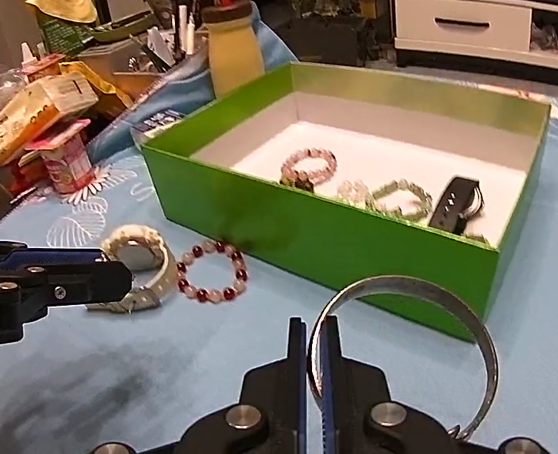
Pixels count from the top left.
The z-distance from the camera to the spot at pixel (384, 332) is 24.6 centimeters.
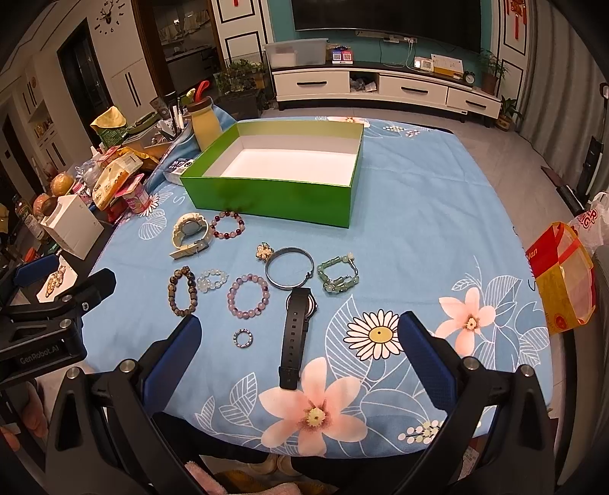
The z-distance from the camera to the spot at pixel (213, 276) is 30.0 centimeters.
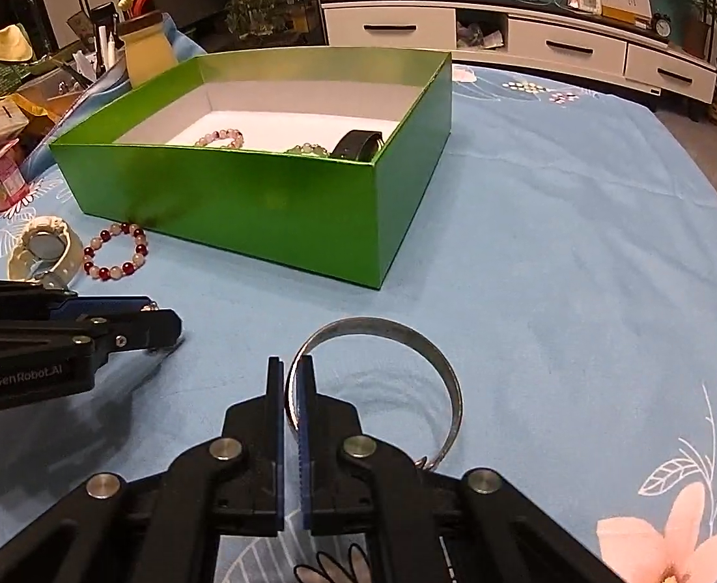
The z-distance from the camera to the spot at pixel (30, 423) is 15.2 centimeters.
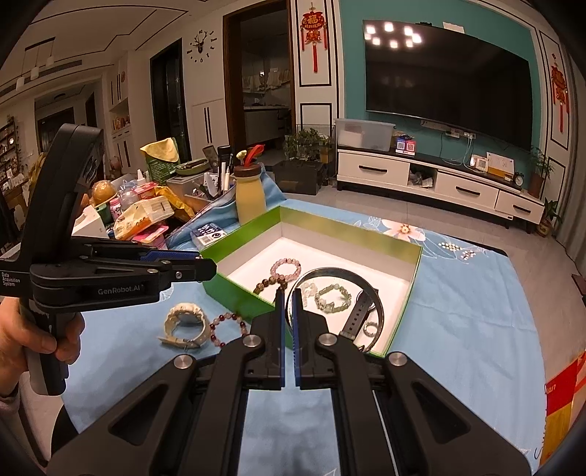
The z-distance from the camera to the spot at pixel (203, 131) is 263.0 centimeters.
